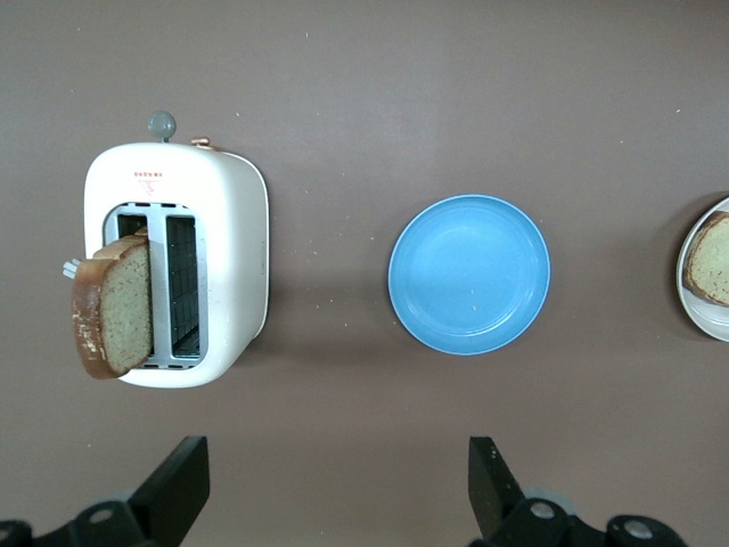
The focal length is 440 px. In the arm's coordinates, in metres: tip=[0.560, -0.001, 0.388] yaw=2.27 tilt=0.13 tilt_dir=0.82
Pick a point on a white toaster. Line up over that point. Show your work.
White toaster: pixel (222, 263)
Spot straight below the gripper: (355, 261)
Offset right in the image ≈ -0.115 m
Offset up in the image ≈ 0.028 m
Image right, in the arm's axes = (cos(yaw), sin(yaw)) = (cos(2.27), sin(2.27)) = (-0.644, 0.765)
Image up, in the arm's axes = (-sin(yaw), cos(yaw)) = (-0.765, -0.644)
Move = offset right * image right + offset up * image up = -0.115 * (-0.644, 0.765) + 0.028 * (-0.765, -0.644) = (0.053, -0.106) m
Goal = tip + move = (0.560, -0.001) + (0.053, -0.106) = (0.613, -0.107) m
Distance to move = sqrt(0.053^2 + (-0.106)^2) = 0.119 m
Lined up to begin with (within 0.02 m)? 0.119 >= 0.02, so no
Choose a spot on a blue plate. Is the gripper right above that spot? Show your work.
Blue plate: pixel (471, 275)
Spot straight below the gripper: (355, 261)
Offset right in the image ≈ 0.144 m
Offset up in the image ≈ -0.019 m
Image right, in the arm's axes = (cos(yaw), sin(yaw)) = (cos(2.27), sin(2.27)) = (-0.644, 0.765)
Image up, in the arm's axes = (-sin(yaw), cos(yaw)) = (-0.765, -0.644)
Move = offset right * image right + offset up * image up = 0.144 * (-0.644, 0.765) + (-0.019) * (-0.765, -0.644) = (-0.078, 0.122) m
Goal = tip + move = (0.560, -0.001) + (-0.078, 0.122) = (0.482, 0.121) m
Distance to move = sqrt((-0.078)^2 + 0.122^2) = 0.145 m
Lined up (within 0.02 m)? 0.145 >= 0.02, so no
